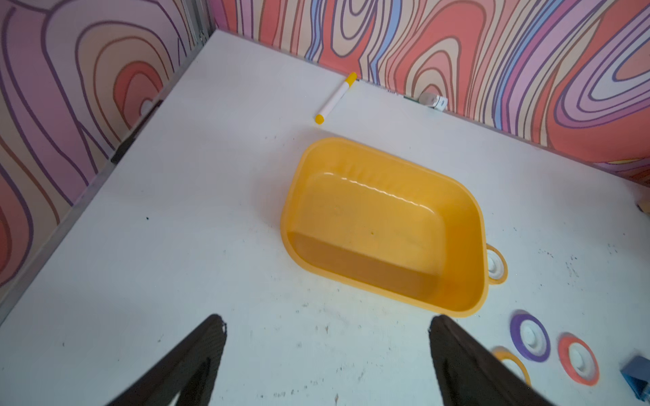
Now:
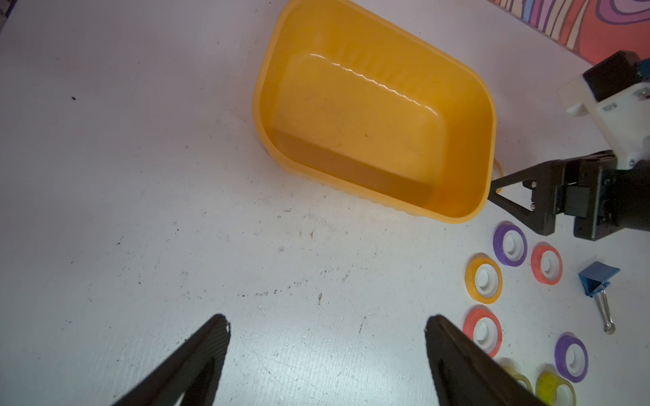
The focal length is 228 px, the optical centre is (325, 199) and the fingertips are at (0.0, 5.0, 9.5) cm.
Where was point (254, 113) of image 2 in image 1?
[281, 221]
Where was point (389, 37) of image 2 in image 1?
[383, 160]
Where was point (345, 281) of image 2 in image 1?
[360, 380]
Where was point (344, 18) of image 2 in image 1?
[348, 150]
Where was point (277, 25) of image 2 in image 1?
[300, 163]
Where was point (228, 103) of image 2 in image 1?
[259, 213]
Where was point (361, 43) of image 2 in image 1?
[362, 164]
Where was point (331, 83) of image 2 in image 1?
[341, 193]
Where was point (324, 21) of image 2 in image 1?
[334, 152]
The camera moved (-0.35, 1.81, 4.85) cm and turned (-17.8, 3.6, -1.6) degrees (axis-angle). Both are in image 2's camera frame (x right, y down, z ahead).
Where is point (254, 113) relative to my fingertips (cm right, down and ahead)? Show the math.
In image 1: (281, 221)
Lens distortion: small, but non-square pixels can throw off triangulation
Estimated depth ≈ 18.2 cm
Right of the camera ≈ -5.6 cm
Down from the camera ≈ -6.4 cm
Offset = (right, down, depth) − fingertips = (-5.6, -6.4, 18.2) − (0.0, 5.0, 9.5) = (-5.6, -11.4, 8.7) cm
Between the fingers? no
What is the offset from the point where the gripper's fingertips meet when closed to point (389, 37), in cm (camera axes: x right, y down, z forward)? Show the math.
In image 1: (383, 160)
Lens distortion: small, but non-square pixels can throw off triangulation
Estimated depth ≈ 24.3 cm
Right of the camera ≈ 6.8 cm
Down from the camera ≈ -16.3 cm
Offset = (right, down, depth) − fingertips = (6.8, -16.3, 24.3) − (0.0, 5.0, 9.5) = (6.8, -21.3, 14.8) cm
Between the fingers? no
